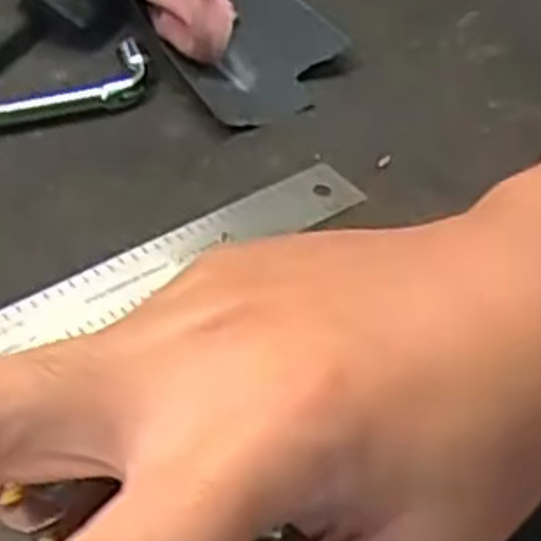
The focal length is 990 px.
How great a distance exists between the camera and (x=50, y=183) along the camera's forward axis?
1.313 feet

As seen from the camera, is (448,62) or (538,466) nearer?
(538,466)

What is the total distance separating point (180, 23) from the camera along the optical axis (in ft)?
1.444

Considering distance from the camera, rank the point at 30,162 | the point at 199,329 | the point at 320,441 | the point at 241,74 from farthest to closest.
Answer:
the point at 241,74
the point at 30,162
the point at 199,329
the point at 320,441

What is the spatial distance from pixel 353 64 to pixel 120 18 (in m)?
0.110

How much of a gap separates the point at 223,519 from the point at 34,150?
0.270 meters

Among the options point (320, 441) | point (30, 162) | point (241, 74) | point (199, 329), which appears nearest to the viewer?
point (320, 441)

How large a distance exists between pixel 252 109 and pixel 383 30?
0.091 m

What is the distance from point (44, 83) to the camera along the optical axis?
45.6 cm

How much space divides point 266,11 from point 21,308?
204mm

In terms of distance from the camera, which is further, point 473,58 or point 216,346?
point 473,58

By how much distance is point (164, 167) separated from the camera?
41.4 centimetres

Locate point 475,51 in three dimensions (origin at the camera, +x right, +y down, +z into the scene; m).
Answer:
(0.099, -0.106, 0.480)

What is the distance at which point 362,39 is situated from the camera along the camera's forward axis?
466 millimetres

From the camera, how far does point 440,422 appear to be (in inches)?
7.81

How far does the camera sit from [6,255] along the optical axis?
0.370 m

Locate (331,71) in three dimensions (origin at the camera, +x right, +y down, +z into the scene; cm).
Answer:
(2.8, -9.2, 45.6)

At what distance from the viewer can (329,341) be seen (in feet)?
0.664

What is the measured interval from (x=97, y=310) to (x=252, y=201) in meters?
0.081

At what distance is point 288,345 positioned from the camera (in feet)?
0.658

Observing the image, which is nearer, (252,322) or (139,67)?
(252,322)

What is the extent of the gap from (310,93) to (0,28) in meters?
0.140

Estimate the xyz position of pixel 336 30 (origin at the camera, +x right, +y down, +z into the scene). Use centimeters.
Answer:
(3.1, -11.2, 46.5)
